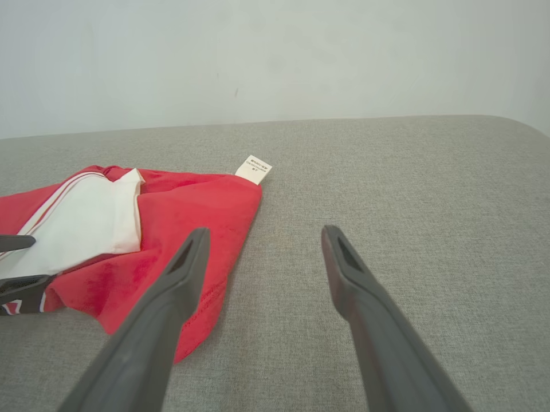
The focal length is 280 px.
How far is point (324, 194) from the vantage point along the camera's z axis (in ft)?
0.901

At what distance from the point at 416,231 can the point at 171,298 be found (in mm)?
215

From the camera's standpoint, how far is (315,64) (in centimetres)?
56.4

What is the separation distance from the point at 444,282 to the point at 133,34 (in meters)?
0.664

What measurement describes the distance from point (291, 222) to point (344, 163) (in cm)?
11.4

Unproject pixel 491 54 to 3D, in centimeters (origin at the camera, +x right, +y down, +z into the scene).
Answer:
(40.2, -28.2, 52.2)

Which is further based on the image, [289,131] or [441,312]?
[289,131]

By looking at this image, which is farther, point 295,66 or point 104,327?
point 295,66

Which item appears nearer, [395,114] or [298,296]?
[298,296]

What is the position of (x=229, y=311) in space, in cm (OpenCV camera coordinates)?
(-3.2, 7.3, 18.9)

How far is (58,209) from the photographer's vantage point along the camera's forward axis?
0.242 m

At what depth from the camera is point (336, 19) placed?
1.699 feet

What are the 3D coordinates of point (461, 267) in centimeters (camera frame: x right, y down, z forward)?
(13.9, 4.6, 20.2)

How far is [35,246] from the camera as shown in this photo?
0.703ft

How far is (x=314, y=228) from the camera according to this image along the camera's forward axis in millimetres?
241

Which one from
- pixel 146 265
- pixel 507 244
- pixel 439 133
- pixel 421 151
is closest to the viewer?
pixel 146 265

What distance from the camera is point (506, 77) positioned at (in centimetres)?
54.0

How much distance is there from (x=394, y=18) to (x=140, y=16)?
46.6cm

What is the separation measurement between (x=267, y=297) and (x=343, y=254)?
113mm

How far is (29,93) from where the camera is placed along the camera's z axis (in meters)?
0.643

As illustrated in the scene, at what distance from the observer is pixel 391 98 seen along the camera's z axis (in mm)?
584

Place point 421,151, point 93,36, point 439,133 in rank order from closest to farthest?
point 421,151 → point 439,133 → point 93,36

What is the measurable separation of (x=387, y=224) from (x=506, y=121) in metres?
0.357
